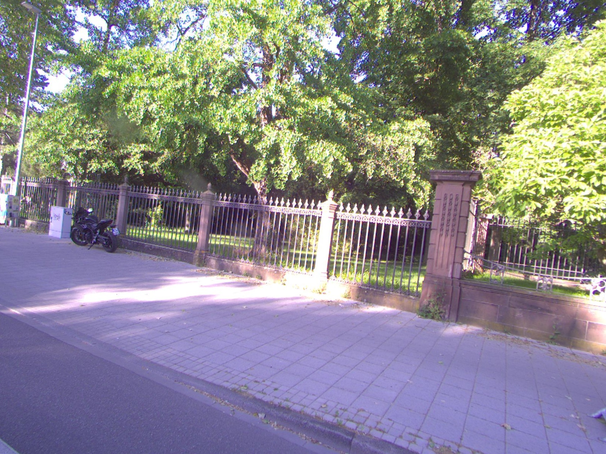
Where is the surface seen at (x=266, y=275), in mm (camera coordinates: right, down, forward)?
(-903, 1161, 9114)

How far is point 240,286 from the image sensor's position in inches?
319

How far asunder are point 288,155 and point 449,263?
3.95 metres

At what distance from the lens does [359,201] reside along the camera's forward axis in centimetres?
2416

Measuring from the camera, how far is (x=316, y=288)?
831cm

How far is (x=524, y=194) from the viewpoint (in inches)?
216

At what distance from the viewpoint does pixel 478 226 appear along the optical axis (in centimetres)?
1398

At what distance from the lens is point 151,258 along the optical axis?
10.5 meters

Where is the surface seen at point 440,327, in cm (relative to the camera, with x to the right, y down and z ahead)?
(237, 168, 655)

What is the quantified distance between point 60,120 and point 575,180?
1889 centimetres

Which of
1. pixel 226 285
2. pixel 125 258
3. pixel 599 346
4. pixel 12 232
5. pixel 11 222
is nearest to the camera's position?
pixel 599 346

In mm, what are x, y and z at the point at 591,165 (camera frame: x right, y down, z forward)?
(3772, -765, 5108)

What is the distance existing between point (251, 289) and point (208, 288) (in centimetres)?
92

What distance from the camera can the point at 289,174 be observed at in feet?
31.8

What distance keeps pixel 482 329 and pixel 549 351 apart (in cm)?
112

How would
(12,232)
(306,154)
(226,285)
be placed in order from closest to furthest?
1. (226,285)
2. (306,154)
3. (12,232)

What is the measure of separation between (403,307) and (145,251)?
7.86m

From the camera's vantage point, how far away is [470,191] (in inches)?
278

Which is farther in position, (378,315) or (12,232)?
(12,232)

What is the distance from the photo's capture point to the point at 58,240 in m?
12.1

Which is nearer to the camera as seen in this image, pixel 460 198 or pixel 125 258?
pixel 460 198

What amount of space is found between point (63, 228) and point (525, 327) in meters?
13.7

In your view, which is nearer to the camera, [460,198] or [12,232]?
[460,198]
